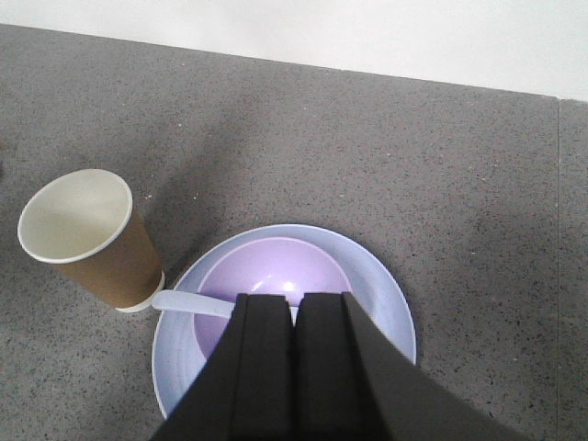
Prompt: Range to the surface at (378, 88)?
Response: 606 mm.

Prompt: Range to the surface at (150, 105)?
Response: 626 mm.

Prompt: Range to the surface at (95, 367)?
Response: 411 mm.

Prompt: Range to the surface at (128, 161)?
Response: 566 mm.

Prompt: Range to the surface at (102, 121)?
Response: 614 mm.

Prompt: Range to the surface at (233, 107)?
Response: 609 mm.

